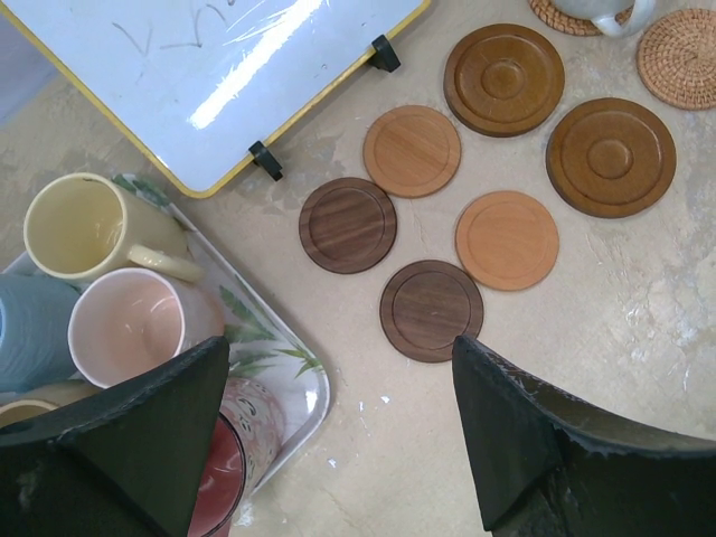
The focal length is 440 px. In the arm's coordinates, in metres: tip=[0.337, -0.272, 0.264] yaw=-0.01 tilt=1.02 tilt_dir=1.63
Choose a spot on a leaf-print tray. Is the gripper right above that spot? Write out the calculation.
Leaf-print tray: pixel (270, 355)
Where the gripper would land: (379, 351)
Gap right in the picture ≈ -0.098 m
Gap up in the picture ≈ -0.004 m
Picture right, in the arm's axes = (cos(yaw), sin(yaw)) = (cos(-0.01), sin(-0.01)) = (1.000, -0.010)
Picture up, in the arm's axes = (-sin(yaw), cos(yaw)) = (0.010, 1.000)
Move = gap right · picture right + gap up · picture up = -0.098 · (1.000, -0.010) + (-0.004) · (0.010, 1.000) = (-0.098, -0.003) m
Target = tip + move = (0.337, -0.272) + (-0.098, -0.003) = (0.239, -0.275) m
Distance to move = √((-0.098)² + (-0.003)²) = 0.098 m
Lined up (within 0.02 m)? 0.098 ≥ 0.02, so no
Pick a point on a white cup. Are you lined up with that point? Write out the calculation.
White cup: pixel (138, 318)
Where the gripper would land: (379, 351)
Gap right in the picture ≈ -0.206 m
Gap up in the picture ≈ 0.027 m
Picture right, in the arm's axes = (cos(yaw), sin(yaw)) = (cos(-0.01), sin(-0.01)) = (1.000, -0.010)
Picture up, in the arm's axes = (-sin(yaw), cos(yaw)) = (0.010, 1.000)
Move = gap right · picture right + gap up · picture up = -0.206 · (1.000, -0.010) + 0.027 · (0.010, 1.000) = (-0.206, 0.029) m
Target = tip + move = (0.337, -0.272) + (-0.206, 0.029) = (0.131, -0.243) m
Distance to move = √((-0.206)² + 0.029²) = 0.208 m
Lined up (within 0.02 m)? 0.208 ≥ 0.02, so no
